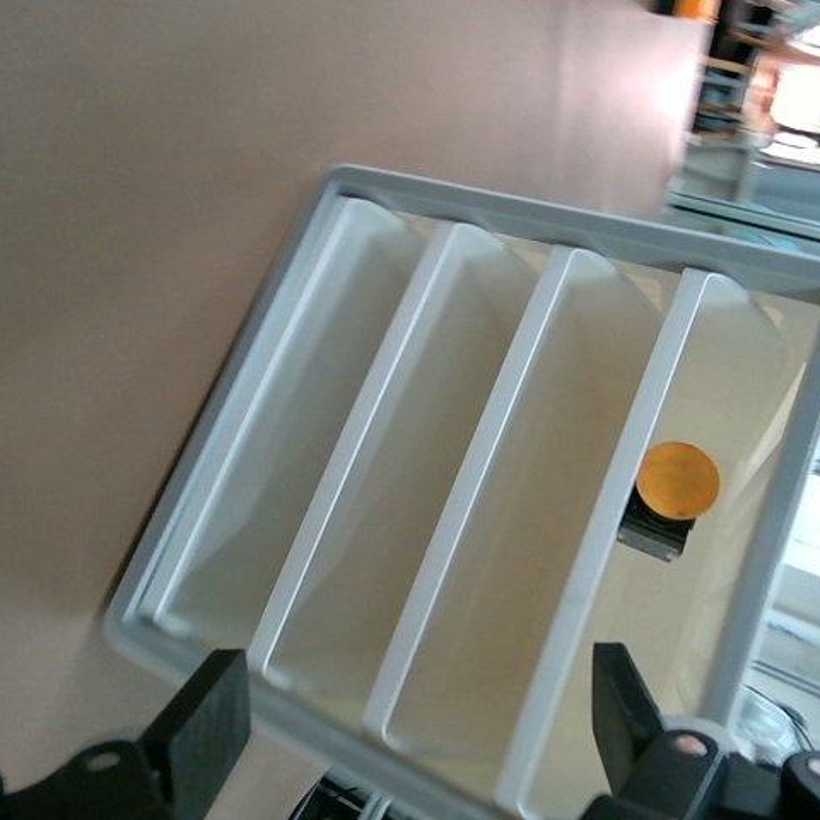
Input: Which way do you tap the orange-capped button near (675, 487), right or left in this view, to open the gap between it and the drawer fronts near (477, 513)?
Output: right
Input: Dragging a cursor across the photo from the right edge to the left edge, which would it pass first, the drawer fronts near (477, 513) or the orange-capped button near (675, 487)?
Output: the orange-capped button
